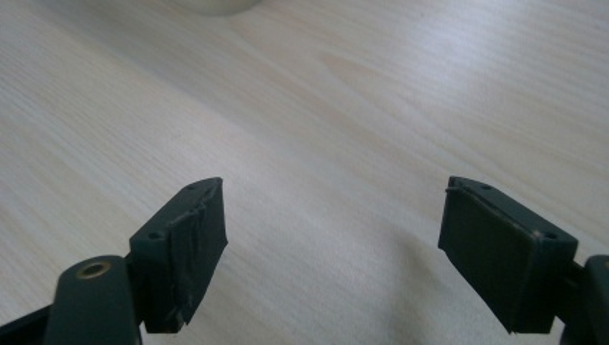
Is the surface at 543,245 farther from the camera than the surface at 231,206, or is it the other way around?
A: the surface at 231,206
B: the surface at 543,245
Answer:
A
What depth does the camera see the surface at 588,51 at?
A: 30.5 inches
B: 14.4 inches
C: 6.8 inches
D: 3.2 inches
Answer:
C
depth check: the surface at 352,120 vs the surface at 356,304, which is farther
A: the surface at 356,304
B: the surface at 352,120
Answer:
B
Check: the surface at 316,151 nearer than 10 inches to camera?
A: No
B: Yes
Answer:
B
The surface at 231,206 to the surface at 316,151, how far?
A: 4.8 inches
B: 2.8 inches
C: 8.0 inches
D: 1.7 inches
Answer:
D
Could you estimate how far the surface at 259,59 is from the camera?
A: 6.5 inches
B: 12.5 inches
C: 46.0 inches
D: 24.0 inches
Answer:
A
How far do you reckon the surface at 356,304 is from the surface at 259,59?
A: 5.0 inches
B: 3.3 inches
Answer:
A
